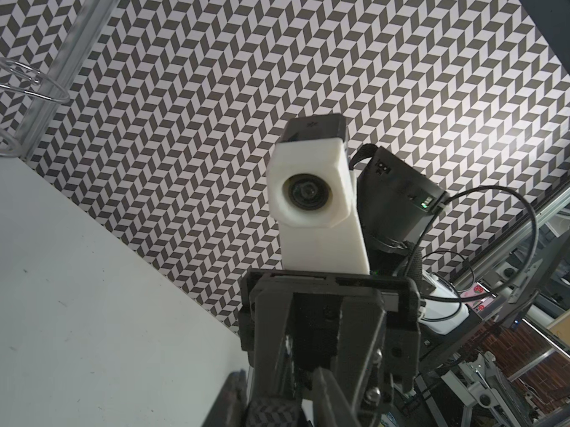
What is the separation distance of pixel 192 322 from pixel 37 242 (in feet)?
1.147

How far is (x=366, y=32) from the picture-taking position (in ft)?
1.963

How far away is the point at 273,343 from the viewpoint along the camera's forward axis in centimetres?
12.9

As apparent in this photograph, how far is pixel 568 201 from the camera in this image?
68.4cm

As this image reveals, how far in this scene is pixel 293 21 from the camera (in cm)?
58.9

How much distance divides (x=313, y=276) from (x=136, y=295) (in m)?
0.560

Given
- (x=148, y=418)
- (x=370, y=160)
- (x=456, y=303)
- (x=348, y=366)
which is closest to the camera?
(x=348, y=366)

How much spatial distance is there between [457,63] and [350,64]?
0.712 feet

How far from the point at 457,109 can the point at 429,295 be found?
1.549ft

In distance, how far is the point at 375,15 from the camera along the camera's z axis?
59.0cm

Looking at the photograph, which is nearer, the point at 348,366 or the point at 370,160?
the point at 348,366

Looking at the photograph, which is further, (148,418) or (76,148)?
(76,148)

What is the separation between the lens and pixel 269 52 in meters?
0.605

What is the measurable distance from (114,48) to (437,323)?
77.7cm

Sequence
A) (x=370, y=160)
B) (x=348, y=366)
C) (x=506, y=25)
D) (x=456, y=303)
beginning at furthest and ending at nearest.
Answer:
(x=506, y=25) → (x=456, y=303) → (x=370, y=160) → (x=348, y=366)

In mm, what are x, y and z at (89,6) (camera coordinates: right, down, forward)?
(-397, -393, 555)

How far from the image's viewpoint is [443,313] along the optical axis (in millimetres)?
403

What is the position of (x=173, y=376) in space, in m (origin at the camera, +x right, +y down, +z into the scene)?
(-0.212, 0.290, 0.516)

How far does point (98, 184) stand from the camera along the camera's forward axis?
0.669 m

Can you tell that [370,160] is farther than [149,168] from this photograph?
No

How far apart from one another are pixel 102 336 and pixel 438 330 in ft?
1.769

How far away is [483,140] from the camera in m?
0.665

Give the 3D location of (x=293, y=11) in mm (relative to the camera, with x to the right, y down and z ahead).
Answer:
(16, -384, 583)
